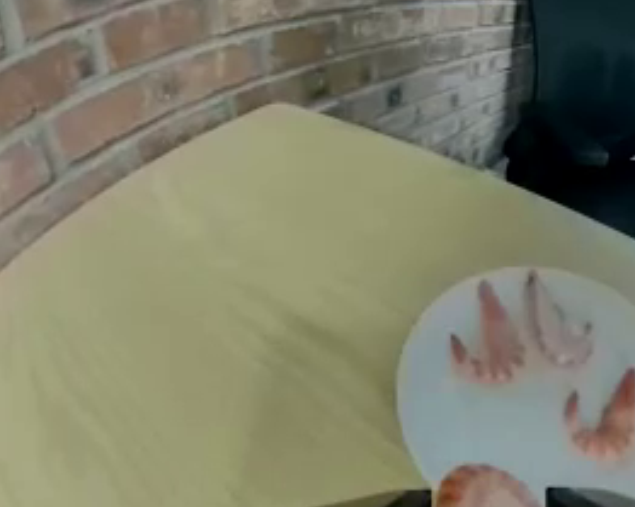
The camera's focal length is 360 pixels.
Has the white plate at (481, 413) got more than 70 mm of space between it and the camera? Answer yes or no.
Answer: Yes
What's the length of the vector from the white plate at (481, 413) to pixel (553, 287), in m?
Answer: 0.09 m
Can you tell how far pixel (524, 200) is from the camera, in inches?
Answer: 10 in
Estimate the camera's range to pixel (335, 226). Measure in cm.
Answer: 27 cm
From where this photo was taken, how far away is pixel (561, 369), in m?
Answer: 0.15 m
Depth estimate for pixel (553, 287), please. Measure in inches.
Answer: 7 in
